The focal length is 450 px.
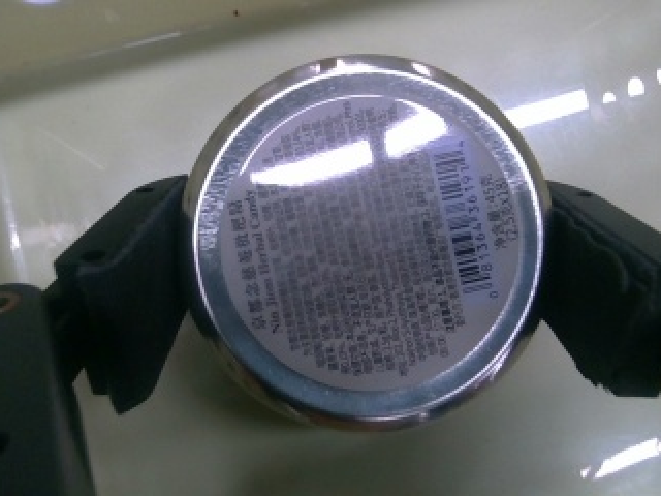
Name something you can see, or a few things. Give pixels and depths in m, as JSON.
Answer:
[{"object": "round silver tin", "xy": [366, 240], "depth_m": 0.069}]

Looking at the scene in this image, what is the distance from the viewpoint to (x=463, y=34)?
0.103m

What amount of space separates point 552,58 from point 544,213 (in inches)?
2.10

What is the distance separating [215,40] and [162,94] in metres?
0.017

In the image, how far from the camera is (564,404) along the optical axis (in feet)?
0.330

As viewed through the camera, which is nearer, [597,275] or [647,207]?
[597,275]

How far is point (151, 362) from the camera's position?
0.067m

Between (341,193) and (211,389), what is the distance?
53mm

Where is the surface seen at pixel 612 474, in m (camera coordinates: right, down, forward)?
(0.064, 0.051, 0.101)

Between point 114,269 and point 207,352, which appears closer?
point 114,269

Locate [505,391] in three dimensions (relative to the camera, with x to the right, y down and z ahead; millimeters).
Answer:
(39, 32, 100)

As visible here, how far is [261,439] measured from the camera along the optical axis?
9.4 centimetres

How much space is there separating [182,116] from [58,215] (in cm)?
3.4

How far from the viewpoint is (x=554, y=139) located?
0.338 ft

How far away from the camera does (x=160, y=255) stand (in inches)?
2.70

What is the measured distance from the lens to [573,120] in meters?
0.104

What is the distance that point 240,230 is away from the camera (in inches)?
2.69
